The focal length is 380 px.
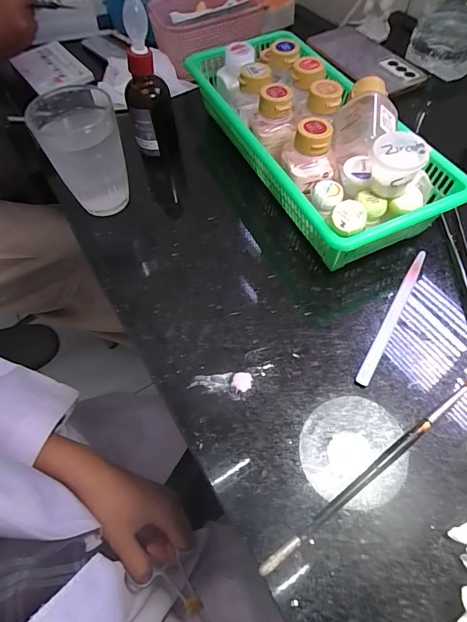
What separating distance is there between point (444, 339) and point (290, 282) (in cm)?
12.6

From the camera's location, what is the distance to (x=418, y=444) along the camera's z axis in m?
0.246

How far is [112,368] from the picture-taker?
1.113m

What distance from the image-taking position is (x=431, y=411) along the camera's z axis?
25.5 cm

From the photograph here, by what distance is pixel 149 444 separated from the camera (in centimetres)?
47.2

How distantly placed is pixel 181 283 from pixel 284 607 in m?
0.230

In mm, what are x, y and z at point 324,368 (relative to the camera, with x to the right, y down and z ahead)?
(67, 42, 276)

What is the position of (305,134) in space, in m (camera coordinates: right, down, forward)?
(0.057, -0.140, 0.299)

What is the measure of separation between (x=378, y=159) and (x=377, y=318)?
0.388ft

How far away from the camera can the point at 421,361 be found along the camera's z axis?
0.278m

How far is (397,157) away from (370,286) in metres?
0.100

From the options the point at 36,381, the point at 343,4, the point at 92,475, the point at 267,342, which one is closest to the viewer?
the point at 267,342

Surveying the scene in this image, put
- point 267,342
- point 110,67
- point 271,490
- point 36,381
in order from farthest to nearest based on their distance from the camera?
point 110,67, point 36,381, point 267,342, point 271,490

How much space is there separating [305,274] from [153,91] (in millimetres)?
222

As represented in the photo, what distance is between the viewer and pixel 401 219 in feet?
0.899

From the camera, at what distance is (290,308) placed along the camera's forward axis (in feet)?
0.997

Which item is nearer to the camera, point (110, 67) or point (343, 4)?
point (110, 67)

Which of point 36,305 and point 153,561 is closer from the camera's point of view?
point 153,561

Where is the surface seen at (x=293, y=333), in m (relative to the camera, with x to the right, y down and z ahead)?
(0.046, 0.018, 0.292)

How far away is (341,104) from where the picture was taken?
330 millimetres

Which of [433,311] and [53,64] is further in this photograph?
[53,64]

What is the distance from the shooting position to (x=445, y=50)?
0.476 meters

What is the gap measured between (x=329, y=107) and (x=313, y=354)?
0.709 feet
